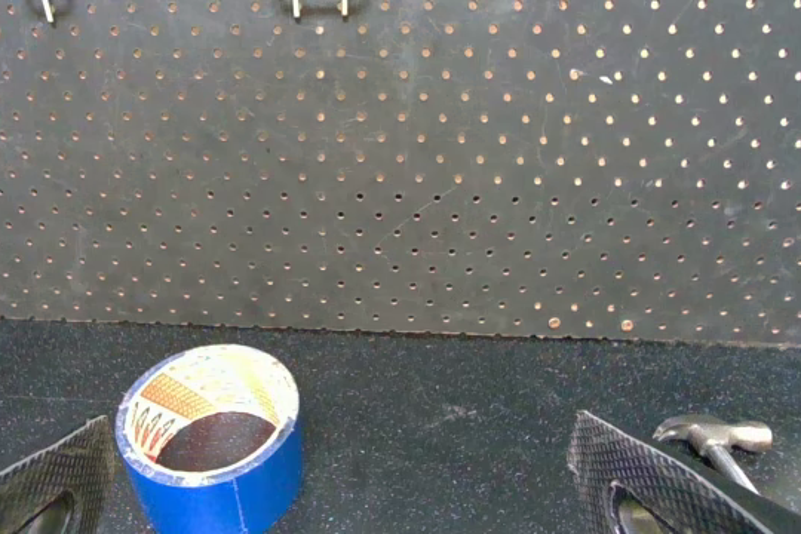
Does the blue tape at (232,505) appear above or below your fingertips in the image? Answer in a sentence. The blue tape at (232,505) appears below the fingertips in the image.
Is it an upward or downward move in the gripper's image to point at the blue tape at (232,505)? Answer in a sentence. Camera frame says down.
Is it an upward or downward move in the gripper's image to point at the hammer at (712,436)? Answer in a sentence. Camera frame says down.
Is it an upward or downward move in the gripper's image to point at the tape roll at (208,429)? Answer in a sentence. Camera frame says down.
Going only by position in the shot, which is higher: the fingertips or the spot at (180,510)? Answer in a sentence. The fingertips are higher in the shot.
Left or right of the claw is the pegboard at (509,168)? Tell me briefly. Right, as far as I can tell.
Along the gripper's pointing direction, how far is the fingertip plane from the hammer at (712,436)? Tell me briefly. 0.121 m or so.
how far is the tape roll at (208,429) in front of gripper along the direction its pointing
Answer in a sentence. It's 0.135 m.
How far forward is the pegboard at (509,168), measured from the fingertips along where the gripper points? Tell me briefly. Roughly 0.237 m ahead of the tips.
